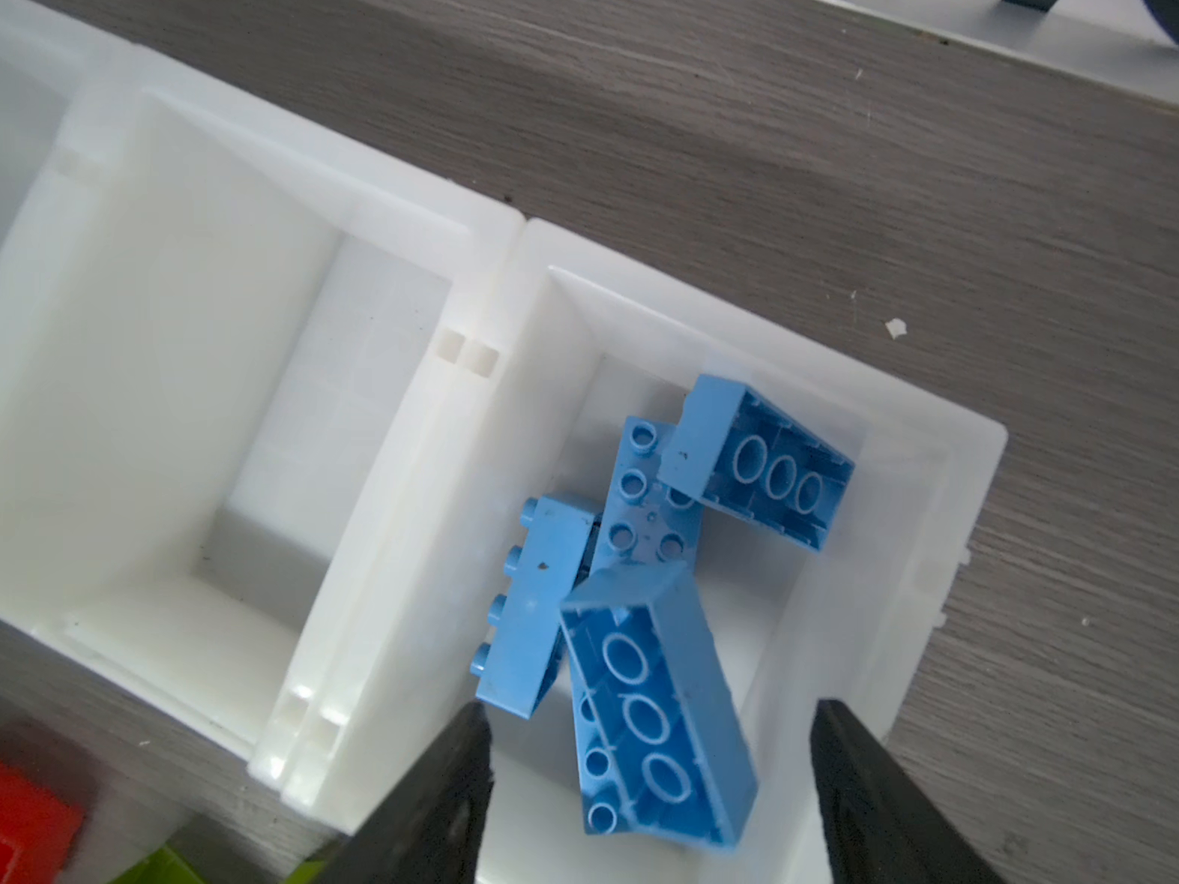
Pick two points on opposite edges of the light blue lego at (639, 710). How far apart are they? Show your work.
Physical size ≈ 4.1 cm
Opposite edges: (576, 718), (731, 700)
Apparent size = √((731 − 576)² + (718 − 700)²) = 156 px
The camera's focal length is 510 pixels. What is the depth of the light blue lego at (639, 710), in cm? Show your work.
Depth = focal length × physical size ÷ apparent size = 510 × 4.1 ÷ 156 = 13.4 cm
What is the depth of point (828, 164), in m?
0.201
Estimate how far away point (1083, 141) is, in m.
0.194
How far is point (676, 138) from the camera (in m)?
0.207
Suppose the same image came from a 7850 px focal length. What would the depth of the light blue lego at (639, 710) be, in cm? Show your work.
Depth = focal length × physical size ÷ apparent size = 7850 × 4.1 ÷ 156 = 206.3 cm
